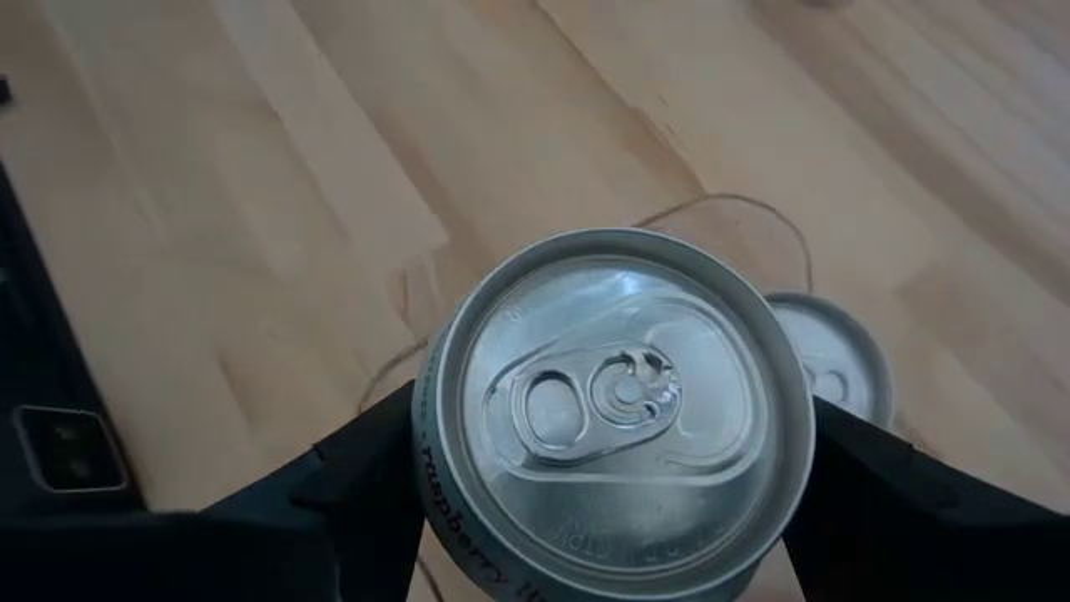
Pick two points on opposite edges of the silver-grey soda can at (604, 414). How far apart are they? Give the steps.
Physical size ≈ 6.0 cm
Edges: (413, 416), (813, 413)
Apparent size = √((813 − 413)² + (416 − 413)²) = 400 px
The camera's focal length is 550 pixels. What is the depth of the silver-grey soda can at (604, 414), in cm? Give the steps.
Depth = focal length × physical size / apparent size = 550 × 6.0 / 400 = 8.2 cm
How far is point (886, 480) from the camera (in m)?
0.065
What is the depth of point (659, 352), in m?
0.086
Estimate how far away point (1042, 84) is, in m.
0.347
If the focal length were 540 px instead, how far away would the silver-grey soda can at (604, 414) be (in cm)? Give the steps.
Depth = focal length × physical size / apparent size = 540 × 6.0 / 400 = 8.1 cm
